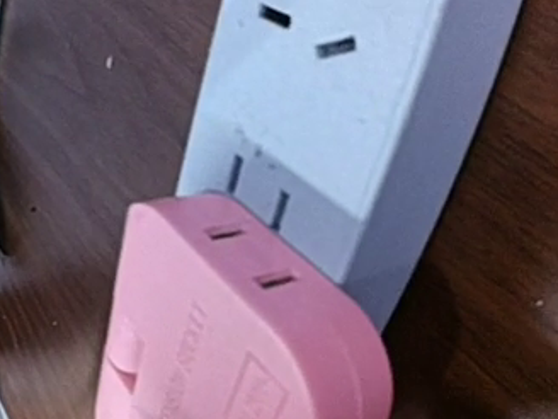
Estimate how far from the lens the spot at column 230, row 229 is. Answer: Approx. 9.1 centimetres.
So how far away from us is the spot at column 48, row 327 in this picture? Answer: Approx. 26.5 centimetres.
Report the point-to-point distance between the spot at column 264, row 16 and the spot at column 349, row 177. Answer: Approx. 3.1 centimetres.
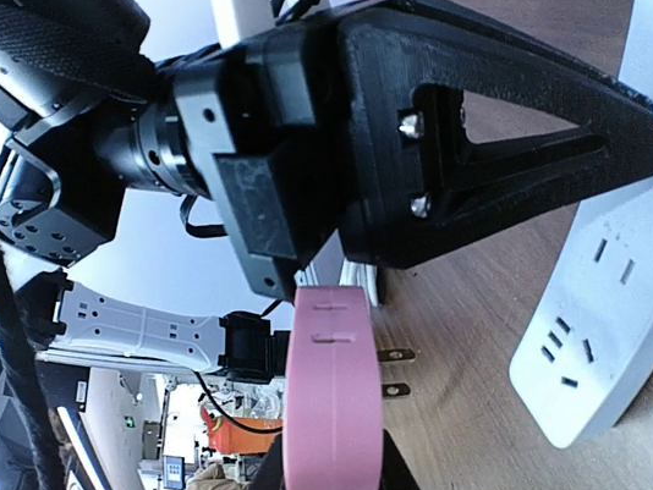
Estimate how far from the lens the spot at column 614, row 471 is. Answer: Approx. 11.2 centimetres.
So how far away from us is the spot at column 54, row 44 in this picture? Answer: Approx. 8.9 centimetres.
Report the point-to-point distance between the spot at column 614, row 471 and the spot at column 54, row 44. Answer: Approx. 23.1 centimetres.
